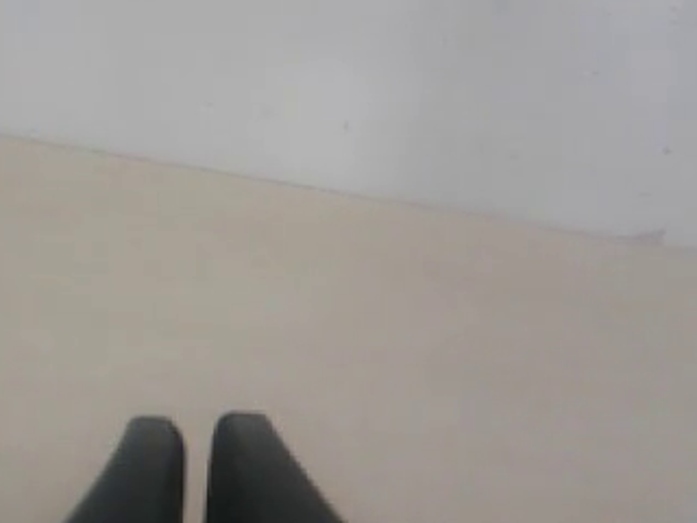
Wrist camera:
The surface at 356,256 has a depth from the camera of 65.3 cm.
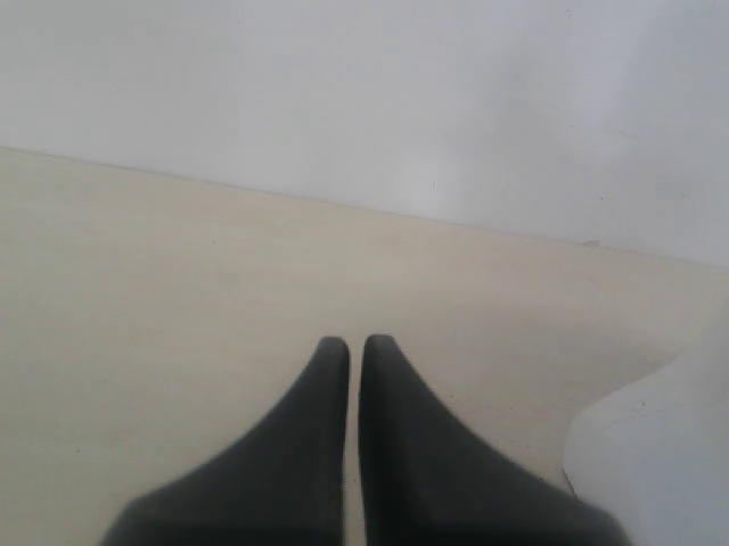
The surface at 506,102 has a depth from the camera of 65.4 cm.
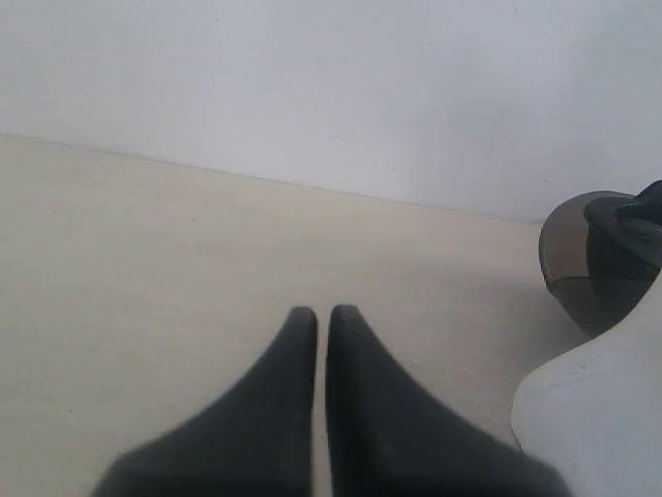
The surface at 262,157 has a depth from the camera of 69.2 cm.
